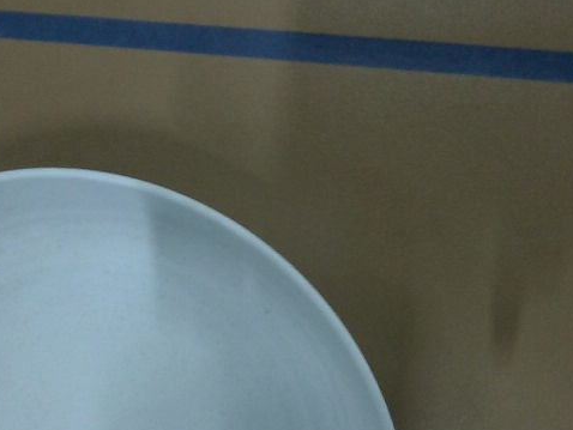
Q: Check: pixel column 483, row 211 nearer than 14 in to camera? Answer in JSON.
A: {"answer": true}
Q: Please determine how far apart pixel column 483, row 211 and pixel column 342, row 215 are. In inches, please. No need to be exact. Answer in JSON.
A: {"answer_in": 2}
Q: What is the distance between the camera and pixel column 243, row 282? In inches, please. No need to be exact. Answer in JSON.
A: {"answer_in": 7}
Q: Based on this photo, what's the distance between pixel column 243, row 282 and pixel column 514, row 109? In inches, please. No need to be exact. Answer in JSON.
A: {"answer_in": 4}
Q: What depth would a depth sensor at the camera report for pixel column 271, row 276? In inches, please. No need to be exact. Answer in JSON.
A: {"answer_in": 7}
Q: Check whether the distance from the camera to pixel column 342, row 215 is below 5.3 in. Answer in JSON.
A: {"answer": false}
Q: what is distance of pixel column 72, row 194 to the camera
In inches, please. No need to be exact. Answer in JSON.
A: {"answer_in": 7}
